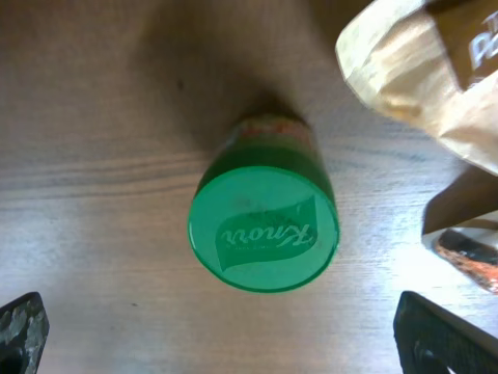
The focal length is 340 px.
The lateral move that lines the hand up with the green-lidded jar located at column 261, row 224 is 1.6 cm to the right.
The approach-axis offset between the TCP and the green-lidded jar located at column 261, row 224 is 5.2 cm.
